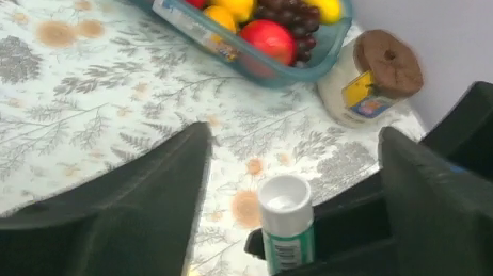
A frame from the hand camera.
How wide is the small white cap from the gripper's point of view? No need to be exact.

0.02m

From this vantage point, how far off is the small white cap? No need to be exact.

0.14m

